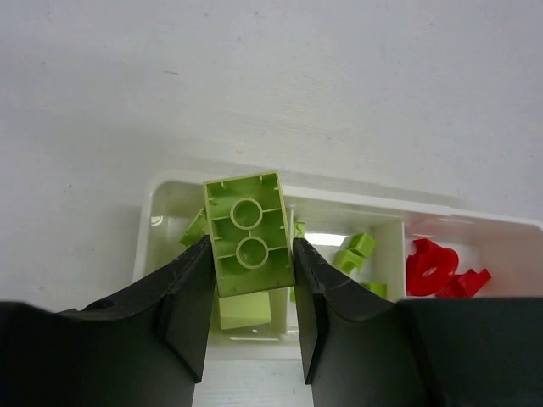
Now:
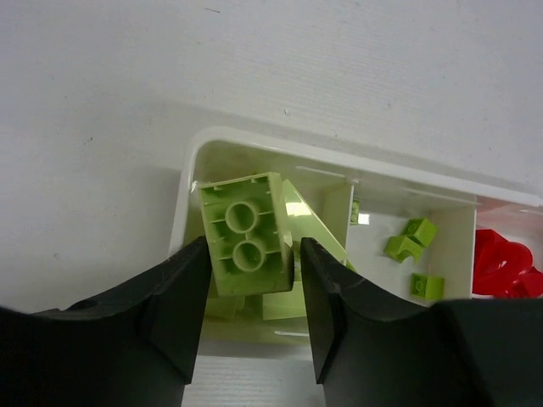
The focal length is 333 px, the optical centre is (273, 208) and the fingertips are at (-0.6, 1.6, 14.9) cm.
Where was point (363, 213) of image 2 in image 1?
[309, 232]
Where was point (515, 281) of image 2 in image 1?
[446, 283]
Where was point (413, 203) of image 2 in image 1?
[354, 220]
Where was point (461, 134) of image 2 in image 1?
[397, 158]
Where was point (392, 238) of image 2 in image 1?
[339, 252]
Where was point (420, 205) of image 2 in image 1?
[358, 222]
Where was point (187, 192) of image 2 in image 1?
[147, 227]
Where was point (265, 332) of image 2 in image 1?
[223, 339]
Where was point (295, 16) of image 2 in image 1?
[243, 72]
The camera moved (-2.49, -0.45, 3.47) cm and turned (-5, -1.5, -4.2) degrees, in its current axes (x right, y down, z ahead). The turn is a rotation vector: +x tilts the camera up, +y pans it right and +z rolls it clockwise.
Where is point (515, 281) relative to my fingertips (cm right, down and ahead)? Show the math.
In image 1: (446, 283)
Lens distortion: small
Without the rotation = (446, 283) rotated by (5, 1.5, 4.2) degrees = (449, 266)
Shift in x = 449 − 515 = -66 px
Pixels from centre = 449 − 273 = 176 px
Depth = (focal length × move right − pixels from centre × move ahead) / shift = (333 × (-2.49) − 176 × 3.47) / (-66) = (-829.17 − 610.72) / (-66) = -1439.89 / (-66) = 21.8 cm
Right of the camera ≈ 16.1 cm
Down from the camera ≈ 4.9 cm
Offset = (right, down, depth) − fingertips = (16.1, 4.9, 21.8) − (-0.6, 1.6, 14.9) = (16.7, 3.3, 6.9) cm
Is that point where the fingertips would close? no
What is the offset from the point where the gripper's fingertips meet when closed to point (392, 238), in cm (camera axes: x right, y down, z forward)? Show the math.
In image 1: (339, 252)
Lens distortion: small
Without the rotation = (339, 252) rotated by (5, 1.5, 4.2) degrees = (345, 228)
Shift in x = 345 − 392 = -47 px
Pixels from centre = 345 − 273 = 72 px
Depth = (focal length × move right − pixels from centre × move ahead) / shift = (333 × (-2.49) − 72 × 3.47) / (-47) = (-829.17 − 249.84) / (-47) = -1079.01 / (-47) = 23.0 cm
Right of the camera = (x − centre x) × depth / focal length = (392 − 273) × 23.0 / 333 = 8.2 cm
Down from the camera = (y − centre y) × depth / focal length = (238 − 208) × 23.0 / 333 = 2.1 cm
Offset = (right, down, depth) − fingertips = (8.2, 2.1, 23.0) − (-0.6, 1.6, 14.9) = (8.8, 0.5, 8.1) cm
Is that point where the fingertips would close? no
